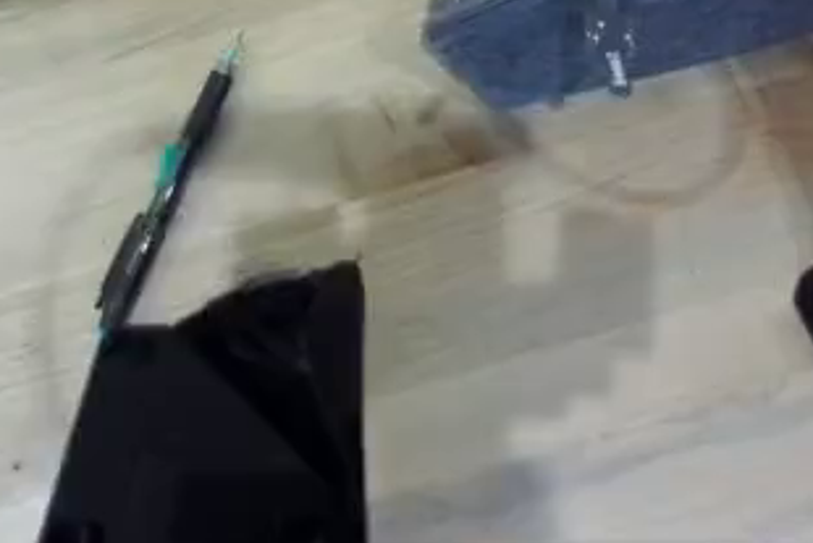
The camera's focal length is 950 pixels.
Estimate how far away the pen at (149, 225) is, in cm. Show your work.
True size ≈ 15.1 cm
Opposite edges: (97, 339), (237, 36)
Size in the image = √((237 - 97)² + (339 - 36)²) = 334 px
Distance = focal length × true size / size in the image = 950 × 15.1 / 334 = 42.9 cm
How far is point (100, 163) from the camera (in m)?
0.436
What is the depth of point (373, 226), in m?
0.442
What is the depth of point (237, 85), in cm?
43.9
